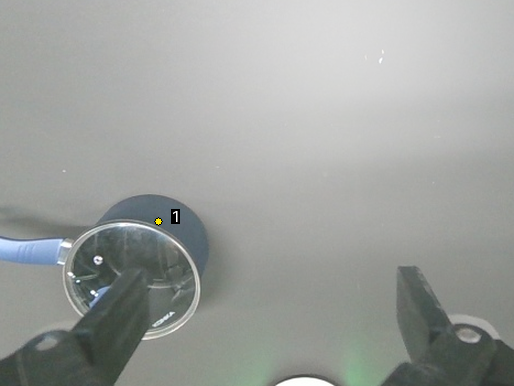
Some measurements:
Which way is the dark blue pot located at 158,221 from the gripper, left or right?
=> left
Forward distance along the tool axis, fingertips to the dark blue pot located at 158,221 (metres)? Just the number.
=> 0.373
